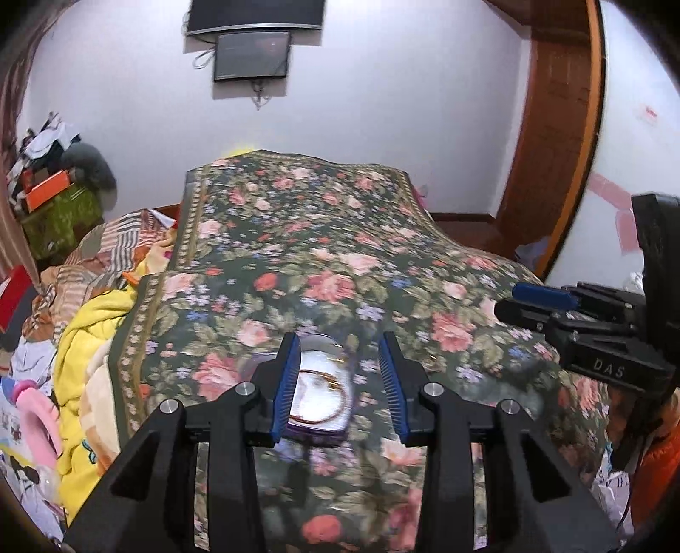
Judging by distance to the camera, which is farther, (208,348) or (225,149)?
(225,149)

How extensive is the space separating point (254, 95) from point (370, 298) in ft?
4.55

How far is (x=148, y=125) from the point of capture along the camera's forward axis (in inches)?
38.67

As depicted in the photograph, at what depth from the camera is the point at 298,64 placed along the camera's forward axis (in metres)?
1.07

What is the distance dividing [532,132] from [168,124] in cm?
255.3

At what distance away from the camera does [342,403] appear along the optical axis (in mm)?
192

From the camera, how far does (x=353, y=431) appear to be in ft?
0.65

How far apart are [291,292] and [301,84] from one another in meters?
1.38

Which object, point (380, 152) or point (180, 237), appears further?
point (380, 152)

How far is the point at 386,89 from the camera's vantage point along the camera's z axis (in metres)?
1.29

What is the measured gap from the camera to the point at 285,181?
0.74 metres

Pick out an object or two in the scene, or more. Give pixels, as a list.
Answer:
- thin hoop (321,398)

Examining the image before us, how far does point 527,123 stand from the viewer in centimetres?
146.3

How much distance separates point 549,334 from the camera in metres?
0.12

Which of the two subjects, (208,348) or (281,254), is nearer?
(208,348)

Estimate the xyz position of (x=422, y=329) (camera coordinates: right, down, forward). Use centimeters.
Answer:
(9.5, 6.4, 28.9)

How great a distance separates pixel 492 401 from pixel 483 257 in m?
0.28

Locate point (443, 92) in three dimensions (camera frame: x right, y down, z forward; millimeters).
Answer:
(699, -1241, 1365)
